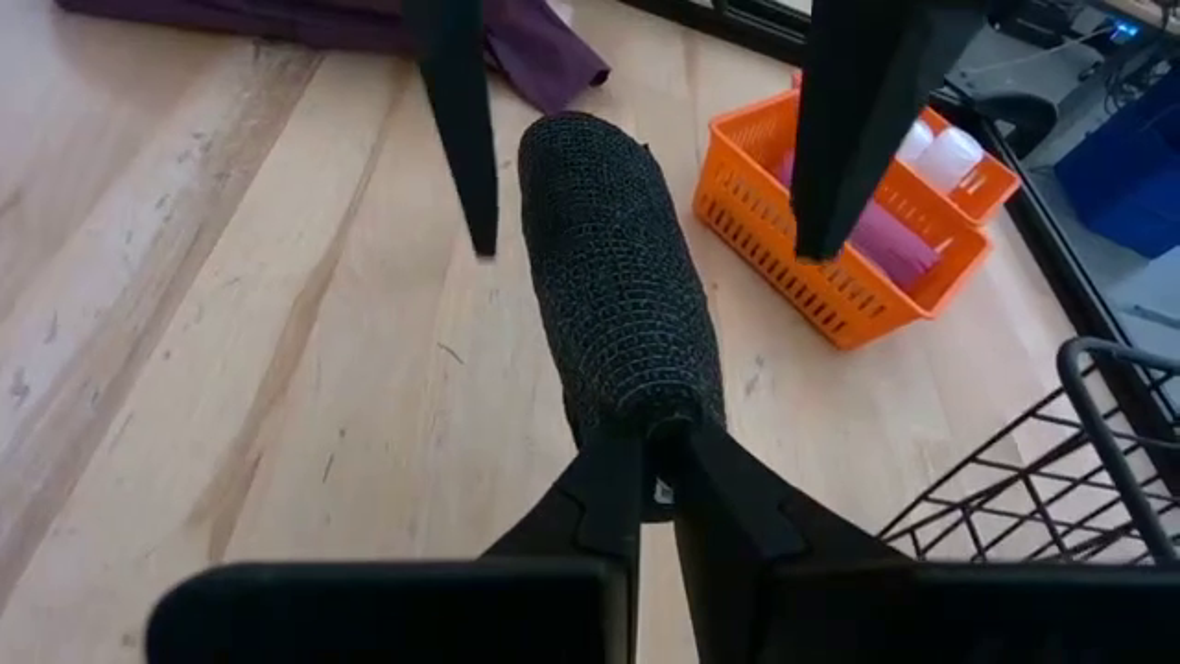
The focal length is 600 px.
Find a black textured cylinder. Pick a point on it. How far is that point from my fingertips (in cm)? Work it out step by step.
Where the fingertips would meet: at (650, 438), depth: about 10.9 cm
Black textured cylinder: at (613, 277), depth: about 11.5 cm
Forward = object depth - fingertip depth = 11.5 - 10.9 = 0.6 cm
Right of the fingertips: about -0.6 cm
Down from the fingertips: about -3.0 cm
Straight-line distance = sqrt(forward^2 + right^2 + down^2) = sqrt(0.6^2 + (-0.6)^2 + (-3.0)^2) = 3.1 cm
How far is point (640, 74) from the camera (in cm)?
42.9
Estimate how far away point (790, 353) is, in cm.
31.6
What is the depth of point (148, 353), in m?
0.209
